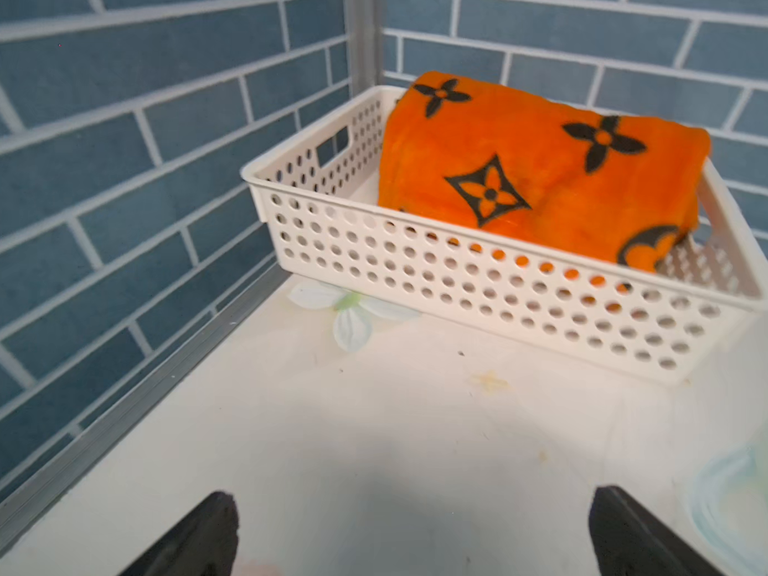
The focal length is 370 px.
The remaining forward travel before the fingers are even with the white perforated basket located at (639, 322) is 13 cm.
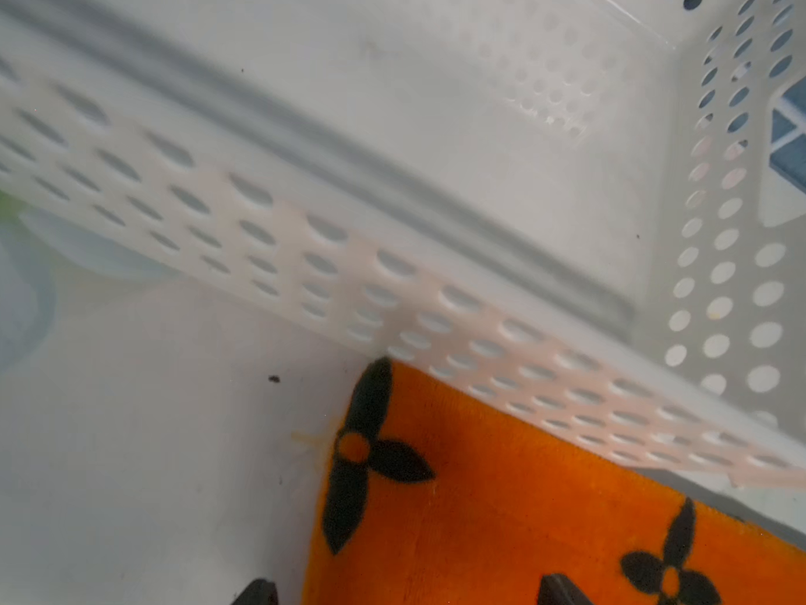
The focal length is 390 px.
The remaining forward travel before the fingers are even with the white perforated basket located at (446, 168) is 12 cm.
